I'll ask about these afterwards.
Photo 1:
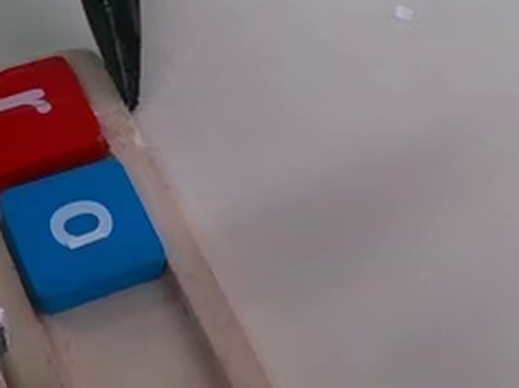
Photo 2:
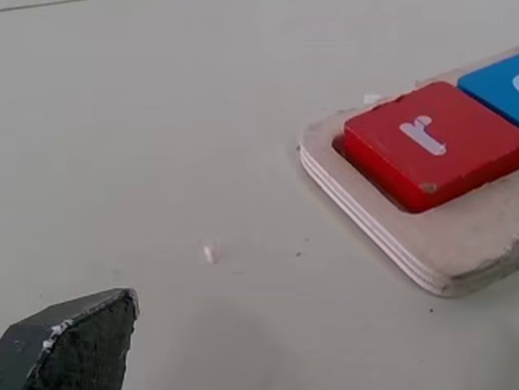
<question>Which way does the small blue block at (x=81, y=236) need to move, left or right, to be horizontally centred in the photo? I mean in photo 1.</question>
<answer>right</answer>
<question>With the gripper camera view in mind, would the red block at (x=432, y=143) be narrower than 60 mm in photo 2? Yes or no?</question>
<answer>yes</answer>
